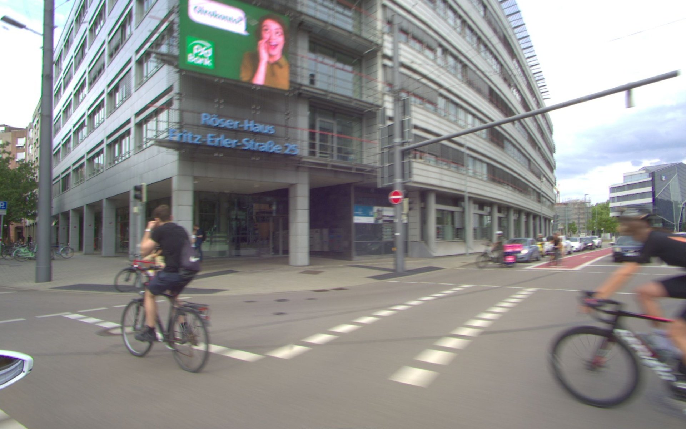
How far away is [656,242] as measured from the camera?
9.43 ft

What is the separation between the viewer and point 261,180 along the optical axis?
53.1 feet

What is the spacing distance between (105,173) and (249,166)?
13.7 metres

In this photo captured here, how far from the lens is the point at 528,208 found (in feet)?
135

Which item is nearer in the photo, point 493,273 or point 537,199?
point 493,273

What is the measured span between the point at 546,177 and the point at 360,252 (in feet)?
157

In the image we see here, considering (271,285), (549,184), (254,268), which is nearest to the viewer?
(271,285)

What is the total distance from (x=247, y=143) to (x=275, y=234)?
1210 cm

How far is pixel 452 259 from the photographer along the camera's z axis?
22.7 meters

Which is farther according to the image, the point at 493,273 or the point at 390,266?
the point at 390,266

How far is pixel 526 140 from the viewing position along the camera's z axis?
1609 inches

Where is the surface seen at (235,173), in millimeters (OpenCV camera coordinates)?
(-4780, -2010, 15575)

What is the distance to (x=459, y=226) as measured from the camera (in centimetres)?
2713

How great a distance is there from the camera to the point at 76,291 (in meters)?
10.6

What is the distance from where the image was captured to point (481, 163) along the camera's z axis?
28.3 m

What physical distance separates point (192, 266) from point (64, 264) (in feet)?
60.5

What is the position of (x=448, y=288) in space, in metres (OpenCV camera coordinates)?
(3.34, 2.05, 11.14)

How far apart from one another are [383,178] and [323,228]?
6.12 metres

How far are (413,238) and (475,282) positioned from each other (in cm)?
1086

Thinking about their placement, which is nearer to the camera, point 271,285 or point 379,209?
point 271,285

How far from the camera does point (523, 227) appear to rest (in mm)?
41130

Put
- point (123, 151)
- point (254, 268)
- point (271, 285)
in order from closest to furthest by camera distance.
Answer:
point (271, 285) → point (254, 268) → point (123, 151)

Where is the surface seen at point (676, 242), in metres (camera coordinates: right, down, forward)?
(2.51, 0.15, 2.64)
